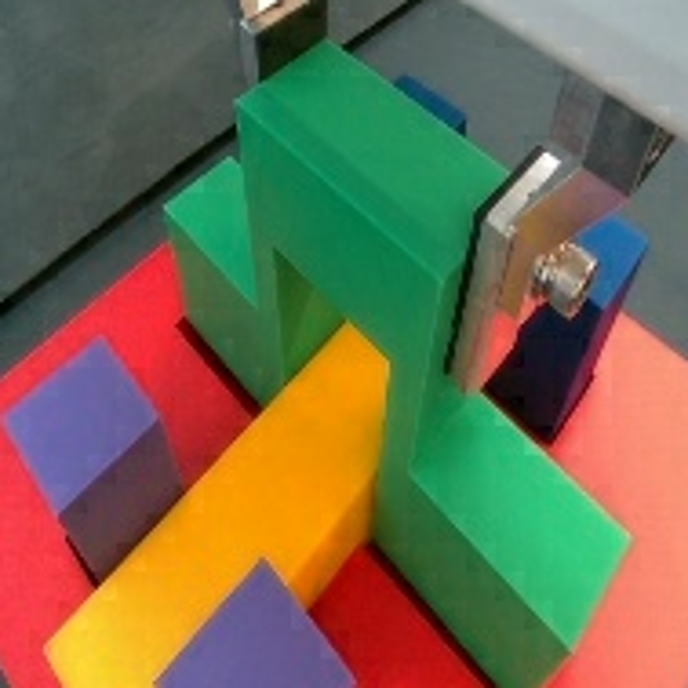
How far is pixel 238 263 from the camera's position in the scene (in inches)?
7.69

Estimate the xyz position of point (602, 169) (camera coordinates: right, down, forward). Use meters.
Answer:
(0.043, -0.022, 0.095)

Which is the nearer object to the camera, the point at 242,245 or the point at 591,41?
the point at 591,41

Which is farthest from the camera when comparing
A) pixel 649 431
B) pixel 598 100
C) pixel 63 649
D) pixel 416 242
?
pixel 649 431

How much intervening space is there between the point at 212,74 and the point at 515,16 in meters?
0.33

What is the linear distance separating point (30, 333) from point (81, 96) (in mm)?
105

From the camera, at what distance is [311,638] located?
12.0 cm

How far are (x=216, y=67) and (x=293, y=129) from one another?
0.26 metres

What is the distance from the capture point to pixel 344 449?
17.3 cm

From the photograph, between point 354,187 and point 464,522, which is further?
point 464,522

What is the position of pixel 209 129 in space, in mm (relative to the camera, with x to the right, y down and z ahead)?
(-86, -103, 367)

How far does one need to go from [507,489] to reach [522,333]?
0.05 m

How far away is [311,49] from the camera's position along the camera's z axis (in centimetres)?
15.4

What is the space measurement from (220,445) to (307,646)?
0.311 feet

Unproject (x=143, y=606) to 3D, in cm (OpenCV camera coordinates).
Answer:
(-5.3, 5.2, 14.8)

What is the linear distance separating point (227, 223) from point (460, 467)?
105 mm

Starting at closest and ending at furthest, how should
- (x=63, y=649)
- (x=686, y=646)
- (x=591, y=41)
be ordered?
(x=591, y=41)
(x=63, y=649)
(x=686, y=646)

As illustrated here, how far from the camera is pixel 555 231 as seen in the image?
0.353ft

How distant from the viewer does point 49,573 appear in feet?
0.59

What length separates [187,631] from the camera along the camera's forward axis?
145mm

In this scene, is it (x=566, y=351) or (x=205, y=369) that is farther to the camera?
(x=205, y=369)

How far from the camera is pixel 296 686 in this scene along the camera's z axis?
11.5 cm

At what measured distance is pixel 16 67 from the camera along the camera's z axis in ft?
1.00
